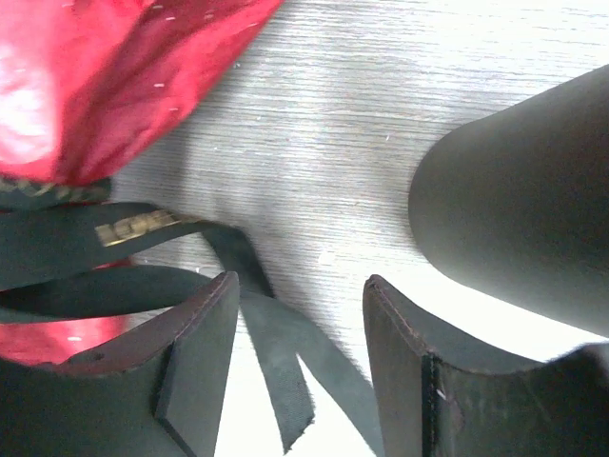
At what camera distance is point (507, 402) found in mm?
47

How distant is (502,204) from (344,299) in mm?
146

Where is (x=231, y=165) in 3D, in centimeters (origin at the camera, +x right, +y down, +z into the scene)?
(-4.6, -4.0, 25.9)

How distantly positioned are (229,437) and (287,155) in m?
0.188

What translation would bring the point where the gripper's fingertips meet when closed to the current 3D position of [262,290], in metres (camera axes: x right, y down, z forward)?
(-0.024, 0.019, 0.111)

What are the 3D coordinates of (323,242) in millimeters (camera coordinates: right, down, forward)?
(12, 9, 258)

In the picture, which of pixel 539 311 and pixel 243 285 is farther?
pixel 243 285

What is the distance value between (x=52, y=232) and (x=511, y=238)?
0.570 ft

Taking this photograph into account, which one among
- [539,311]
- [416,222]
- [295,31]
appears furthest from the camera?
[295,31]

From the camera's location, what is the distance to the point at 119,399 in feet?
0.182

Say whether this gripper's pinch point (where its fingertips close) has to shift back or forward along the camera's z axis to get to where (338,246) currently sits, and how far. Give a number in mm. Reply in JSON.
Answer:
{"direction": "forward", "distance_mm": 108}

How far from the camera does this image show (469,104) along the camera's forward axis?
24.7 centimetres

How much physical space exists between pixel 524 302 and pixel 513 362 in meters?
0.083

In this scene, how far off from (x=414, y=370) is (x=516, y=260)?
0.067 metres

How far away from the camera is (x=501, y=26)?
24.3 centimetres

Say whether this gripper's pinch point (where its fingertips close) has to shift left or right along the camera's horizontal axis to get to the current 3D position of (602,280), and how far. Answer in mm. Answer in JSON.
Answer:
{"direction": "right", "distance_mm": 68}

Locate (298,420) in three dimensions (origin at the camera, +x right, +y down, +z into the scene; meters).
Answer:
(-0.004, 0.124, 0.264)

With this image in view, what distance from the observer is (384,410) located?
0.110 m

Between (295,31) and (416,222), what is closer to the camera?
(416,222)

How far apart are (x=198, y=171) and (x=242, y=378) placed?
0.446 feet

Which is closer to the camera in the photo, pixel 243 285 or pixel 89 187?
pixel 89 187

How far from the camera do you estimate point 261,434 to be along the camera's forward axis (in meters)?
0.267

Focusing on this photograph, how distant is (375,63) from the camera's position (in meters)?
0.249

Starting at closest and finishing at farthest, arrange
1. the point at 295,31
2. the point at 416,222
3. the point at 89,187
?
the point at 89,187, the point at 416,222, the point at 295,31

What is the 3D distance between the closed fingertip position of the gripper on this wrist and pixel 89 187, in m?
0.108

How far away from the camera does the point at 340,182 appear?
255 mm

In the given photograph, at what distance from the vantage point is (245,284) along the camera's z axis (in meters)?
0.259
